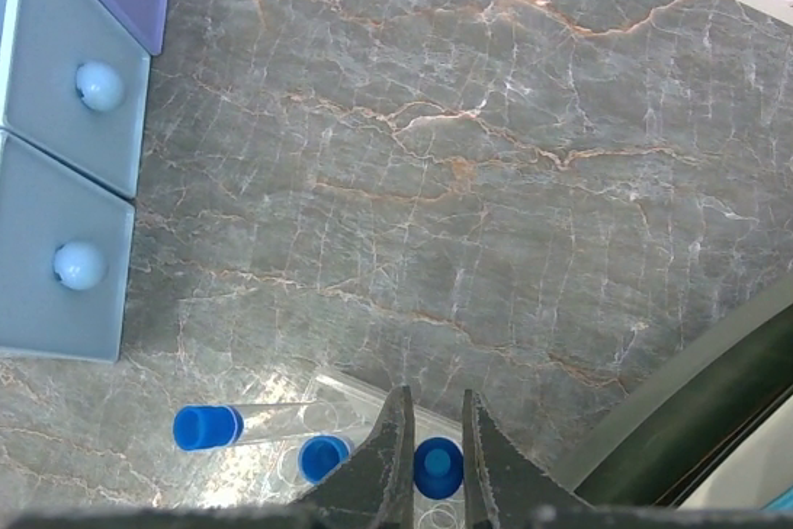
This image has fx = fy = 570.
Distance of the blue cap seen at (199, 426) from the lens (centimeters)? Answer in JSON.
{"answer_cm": 15.7}
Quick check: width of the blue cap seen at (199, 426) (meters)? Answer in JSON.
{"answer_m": 0.012}
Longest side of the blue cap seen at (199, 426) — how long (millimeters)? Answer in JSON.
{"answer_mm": 19}
